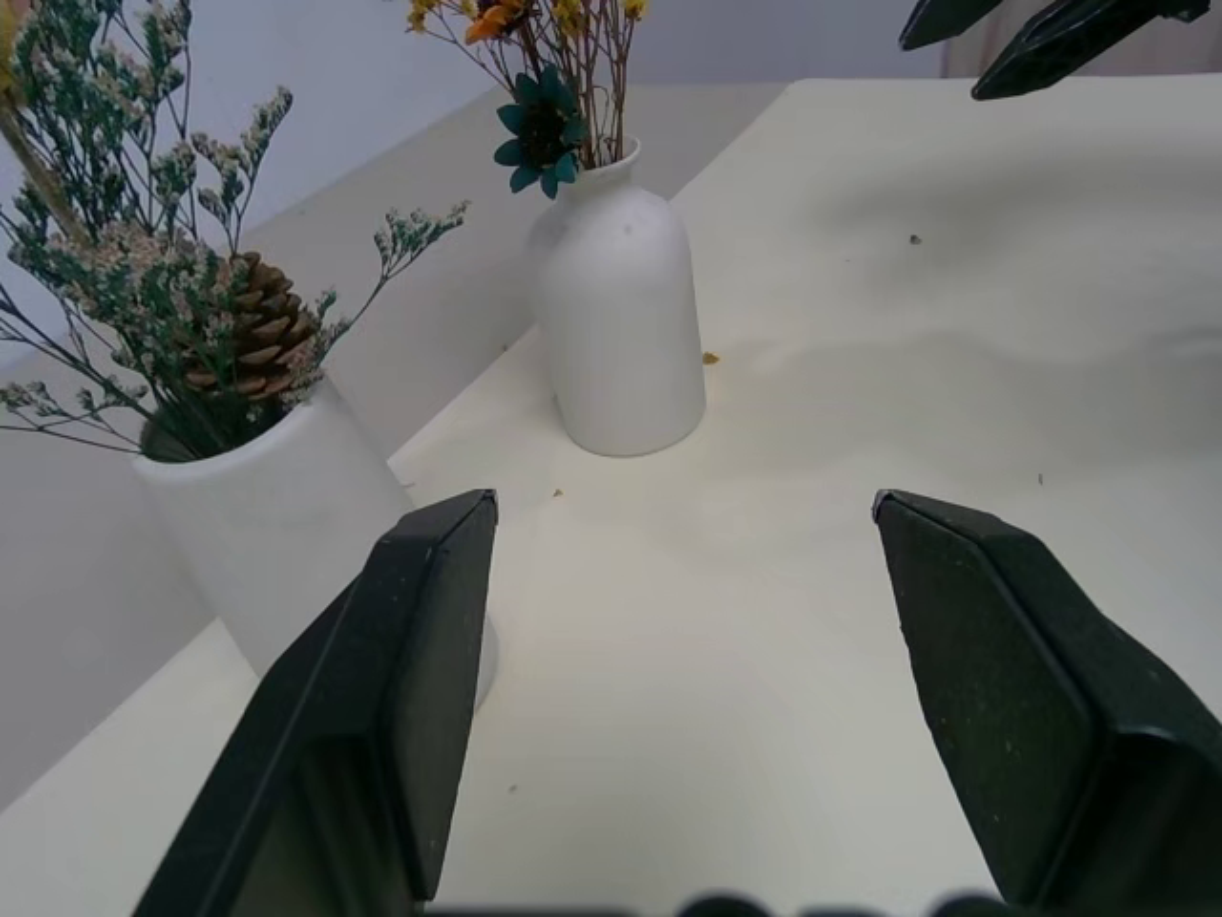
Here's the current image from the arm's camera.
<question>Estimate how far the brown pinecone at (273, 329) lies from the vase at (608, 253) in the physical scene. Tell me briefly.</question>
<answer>Just about 15.2 cm.</answer>
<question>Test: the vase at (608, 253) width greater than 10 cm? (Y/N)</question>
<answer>N</answer>
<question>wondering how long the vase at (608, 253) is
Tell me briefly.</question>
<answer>Roughly 13.2 cm.</answer>
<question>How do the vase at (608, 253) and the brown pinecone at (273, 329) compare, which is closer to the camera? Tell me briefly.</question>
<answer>It looks like the brown pinecone is nearer.</answer>
